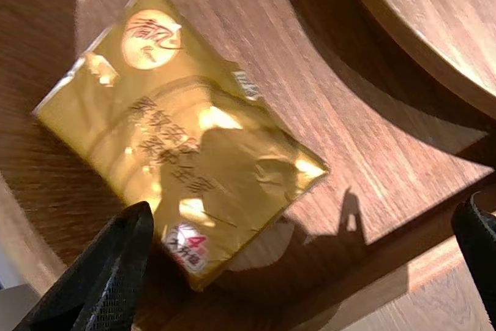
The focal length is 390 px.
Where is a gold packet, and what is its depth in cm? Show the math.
Pixel: (157, 110)
Opposite edges: (93, 43), (263, 228)
Size in the image = sqrt((263 - 93)**2 + (228 - 43)**2) = 251 px
Real size ~ 12.9 cm
Distance = focal length * real size / size in the image = 390 * 12.9 / 251 = 20.0 cm
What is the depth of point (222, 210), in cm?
20.2
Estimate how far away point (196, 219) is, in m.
0.202
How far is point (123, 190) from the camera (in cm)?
20.3
